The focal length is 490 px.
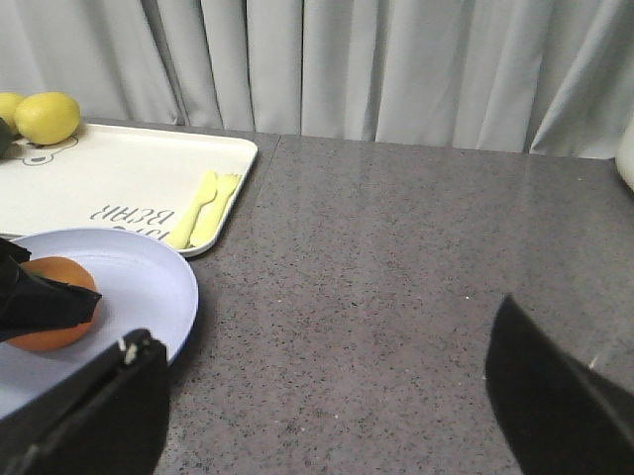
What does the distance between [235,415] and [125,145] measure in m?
0.457

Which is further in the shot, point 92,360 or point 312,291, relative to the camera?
point 312,291

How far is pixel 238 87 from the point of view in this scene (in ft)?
2.315

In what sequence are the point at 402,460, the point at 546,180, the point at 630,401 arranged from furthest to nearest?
the point at 546,180 > the point at 402,460 > the point at 630,401

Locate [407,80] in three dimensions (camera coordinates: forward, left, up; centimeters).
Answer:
(67.1, -12.8, 19.9)

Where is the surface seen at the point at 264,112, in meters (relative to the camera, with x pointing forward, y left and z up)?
(0.725, 0.073, 0.169)

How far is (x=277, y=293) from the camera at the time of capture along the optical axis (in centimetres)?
44.8

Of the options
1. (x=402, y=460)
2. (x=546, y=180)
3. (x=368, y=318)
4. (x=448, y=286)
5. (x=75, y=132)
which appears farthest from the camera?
(x=75, y=132)

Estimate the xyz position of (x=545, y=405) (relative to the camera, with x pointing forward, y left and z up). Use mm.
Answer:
(90, -42, -33)

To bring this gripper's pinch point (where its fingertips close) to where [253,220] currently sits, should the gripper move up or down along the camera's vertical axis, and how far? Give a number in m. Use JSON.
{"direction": "up", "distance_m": 0.038}

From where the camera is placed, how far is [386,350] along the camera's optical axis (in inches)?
15.63

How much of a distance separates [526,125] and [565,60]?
94 mm

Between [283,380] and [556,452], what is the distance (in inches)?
11.78

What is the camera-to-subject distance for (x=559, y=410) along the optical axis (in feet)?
0.279

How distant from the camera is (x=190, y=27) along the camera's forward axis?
2.173 ft

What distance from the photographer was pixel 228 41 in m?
0.670

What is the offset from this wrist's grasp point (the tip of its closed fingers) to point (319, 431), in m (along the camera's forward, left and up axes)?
(0.218, -0.001, -0.109)

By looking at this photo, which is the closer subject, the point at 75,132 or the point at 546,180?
the point at 546,180

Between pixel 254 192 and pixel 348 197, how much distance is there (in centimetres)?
11.5

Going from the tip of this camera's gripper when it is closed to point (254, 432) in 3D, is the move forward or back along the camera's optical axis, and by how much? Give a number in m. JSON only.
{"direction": "forward", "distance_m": 0.216}

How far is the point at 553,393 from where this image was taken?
0.087 metres

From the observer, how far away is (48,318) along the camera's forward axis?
0.316m

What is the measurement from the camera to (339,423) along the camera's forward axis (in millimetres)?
341

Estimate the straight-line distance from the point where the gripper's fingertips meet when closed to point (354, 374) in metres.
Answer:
0.273

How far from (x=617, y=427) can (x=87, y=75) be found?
31.21 inches

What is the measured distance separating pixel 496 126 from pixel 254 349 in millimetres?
498
